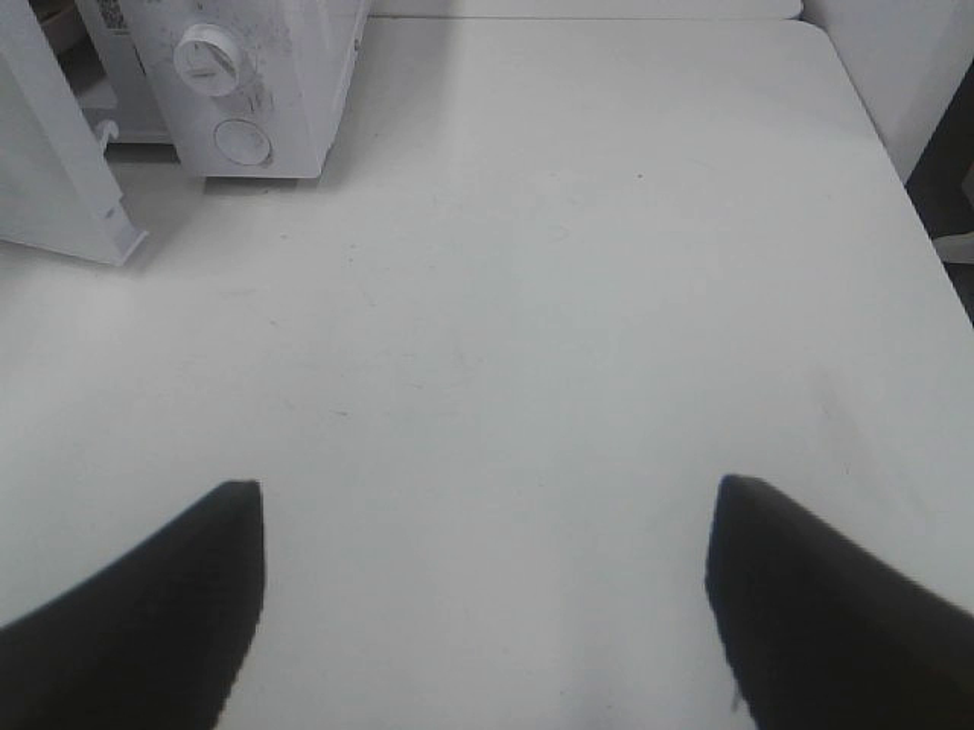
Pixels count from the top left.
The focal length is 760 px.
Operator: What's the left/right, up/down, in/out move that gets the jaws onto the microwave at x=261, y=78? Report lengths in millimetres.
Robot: 128 millimeters left, then 53 millimeters up, then 387 millimeters forward.
